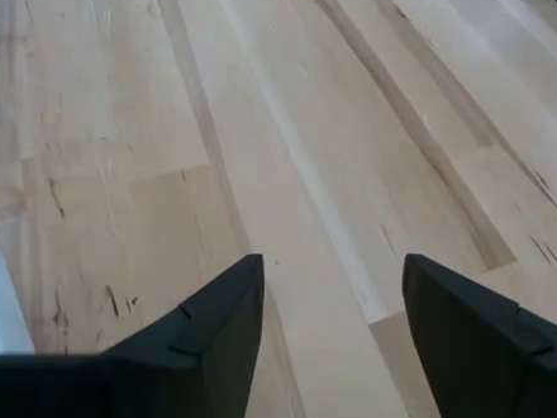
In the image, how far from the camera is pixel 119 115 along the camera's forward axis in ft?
0.792

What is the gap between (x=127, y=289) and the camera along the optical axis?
188mm

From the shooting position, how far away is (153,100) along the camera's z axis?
0.250 metres

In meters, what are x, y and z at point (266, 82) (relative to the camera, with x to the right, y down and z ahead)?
(-0.007, -0.080, 0.262)

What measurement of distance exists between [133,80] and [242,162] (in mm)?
93

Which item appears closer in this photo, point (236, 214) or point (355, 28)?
point (236, 214)

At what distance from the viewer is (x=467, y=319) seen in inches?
2.87

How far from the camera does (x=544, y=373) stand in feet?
0.176

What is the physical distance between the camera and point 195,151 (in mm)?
231

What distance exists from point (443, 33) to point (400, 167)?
5.45 inches

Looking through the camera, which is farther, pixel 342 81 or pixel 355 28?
pixel 355 28

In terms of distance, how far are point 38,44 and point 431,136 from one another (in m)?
0.256

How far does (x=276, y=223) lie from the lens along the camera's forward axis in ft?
0.686

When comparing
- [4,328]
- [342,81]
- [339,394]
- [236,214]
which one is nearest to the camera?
[4,328]

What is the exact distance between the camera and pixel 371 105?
25.6 centimetres

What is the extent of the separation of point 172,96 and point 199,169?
5.8 cm

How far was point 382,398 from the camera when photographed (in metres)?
0.168

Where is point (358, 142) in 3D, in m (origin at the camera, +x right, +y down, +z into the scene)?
(0.047, -0.039, 0.240)

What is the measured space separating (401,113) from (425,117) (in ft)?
0.050

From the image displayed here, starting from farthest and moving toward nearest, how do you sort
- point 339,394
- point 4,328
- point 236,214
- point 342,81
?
1. point 342,81
2. point 236,214
3. point 339,394
4. point 4,328

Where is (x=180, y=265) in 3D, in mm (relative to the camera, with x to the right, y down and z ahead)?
(-46, 26, 195)

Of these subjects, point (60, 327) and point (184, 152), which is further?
point (184, 152)

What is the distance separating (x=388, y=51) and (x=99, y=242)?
0.223 meters
